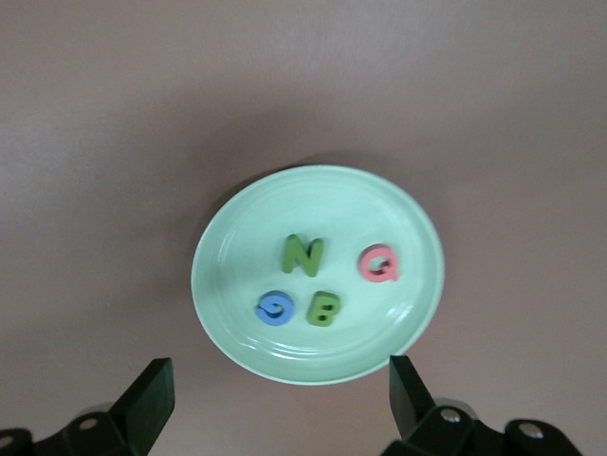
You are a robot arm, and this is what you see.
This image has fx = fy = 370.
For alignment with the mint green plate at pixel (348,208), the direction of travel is right.
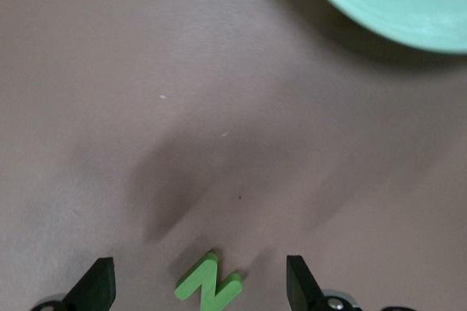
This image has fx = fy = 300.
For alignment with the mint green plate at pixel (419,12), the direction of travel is right.
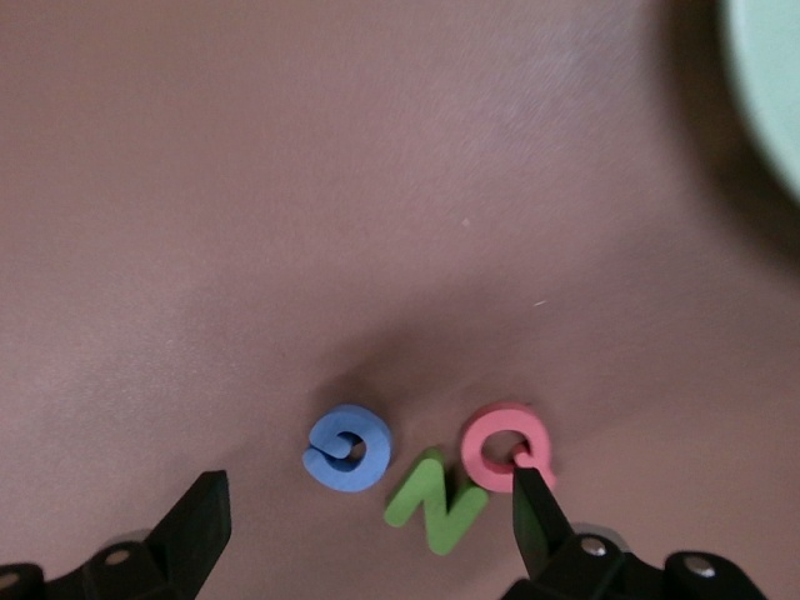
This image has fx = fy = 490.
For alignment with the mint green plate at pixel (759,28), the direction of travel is right.
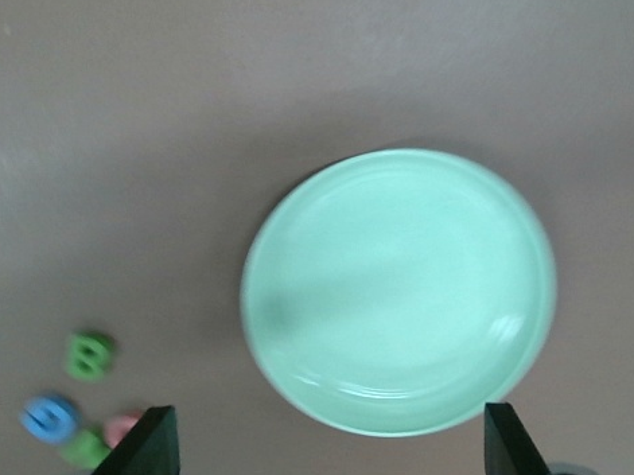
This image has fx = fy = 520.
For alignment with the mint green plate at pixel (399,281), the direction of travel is right.
